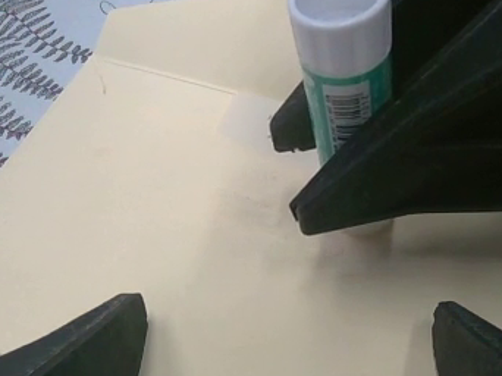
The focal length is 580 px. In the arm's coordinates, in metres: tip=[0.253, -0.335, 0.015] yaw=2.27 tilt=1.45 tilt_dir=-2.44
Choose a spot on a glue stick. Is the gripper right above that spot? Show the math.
Glue stick: pixel (339, 5)
Spot straight below the gripper: (285, 320)
Gap right in the picture ~ 0.009 m
Gap up in the picture ~ 0.033 m
Picture right, in the arm's axes = (cos(yaw), sin(yaw)) = (cos(2.27), sin(2.27)) = (-0.644, 0.765)
Picture up, in the arm's axes = (-sin(yaw), cos(yaw)) = (-0.765, -0.644)
Move = gap right * picture right + gap up * picture up = 0.009 * (-0.644, 0.765) + 0.033 * (-0.765, -0.644) = (-0.031, -0.014) m
New position = tip + move = (0.253, -0.335) + (-0.031, -0.014) = (0.222, -0.349) m
Length of the move = sqrt((-0.031)**2 + (-0.014)**2) = 0.034 m
Lined up (within 0.02 m)? 0.034 >= 0.02, so no
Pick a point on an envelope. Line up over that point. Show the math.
Envelope: pixel (150, 188)
Spot straight below the gripper: (285, 320)
Gap right in the picture ~ -0.042 m
Gap up in the picture ~ 0.045 m
Picture right, in the arm's axes = (cos(yaw), sin(yaw)) = (cos(2.27), sin(2.27)) = (-0.644, 0.765)
Picture up, in the arm's axes = (-sin(yaw), cos(yaw)) = (-0.765, -0.644)
Move = gap right * picture right + gap up * picture up = -0.042 * (-0.644, 0.765) + 0.045 * (-0.765, -0.644) = (-0.007, -0.061) m
New position = tip + move = (0.253, -0.335) + (-0.007, -0.061) = (0.246, -0.396) m
Length of the move = sqrt((-0.007)**2 + (-0.061)**2) = 0.061 m
Lined up to begin with (within 0.02 m)? 0.061 >= 0.02, so no
